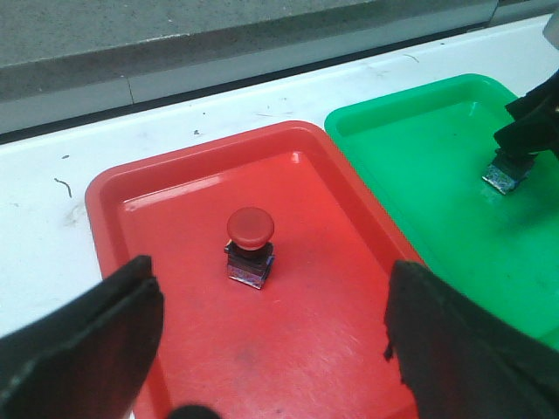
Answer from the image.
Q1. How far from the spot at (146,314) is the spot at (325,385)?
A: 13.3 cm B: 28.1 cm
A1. B

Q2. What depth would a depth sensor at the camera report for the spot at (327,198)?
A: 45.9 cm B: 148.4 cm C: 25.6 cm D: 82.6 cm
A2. A

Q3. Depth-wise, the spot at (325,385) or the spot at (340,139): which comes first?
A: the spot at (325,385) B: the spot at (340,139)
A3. A

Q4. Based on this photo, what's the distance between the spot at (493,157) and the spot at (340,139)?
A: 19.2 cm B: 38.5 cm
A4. A

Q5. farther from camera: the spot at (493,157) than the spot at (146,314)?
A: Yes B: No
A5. A

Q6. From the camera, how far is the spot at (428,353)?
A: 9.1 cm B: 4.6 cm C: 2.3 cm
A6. A

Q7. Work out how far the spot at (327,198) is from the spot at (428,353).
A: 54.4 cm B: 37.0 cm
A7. B

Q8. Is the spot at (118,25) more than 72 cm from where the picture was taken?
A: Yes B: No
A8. B

